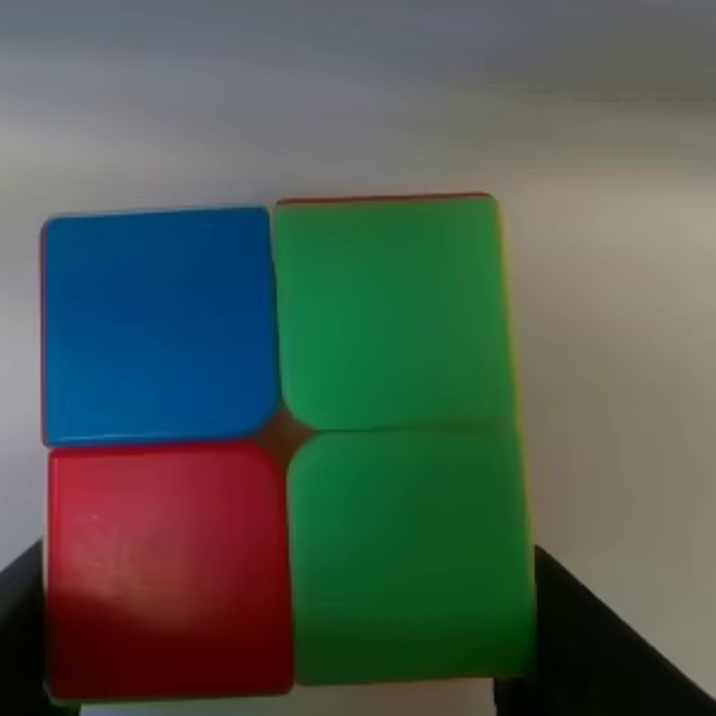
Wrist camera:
What's the grasp width for the colour cube? Give it in centimetres. ~4.7 centimetres.
please estimate depth for the colour cube
Give it in centimetres. ~7.8 centimetres.
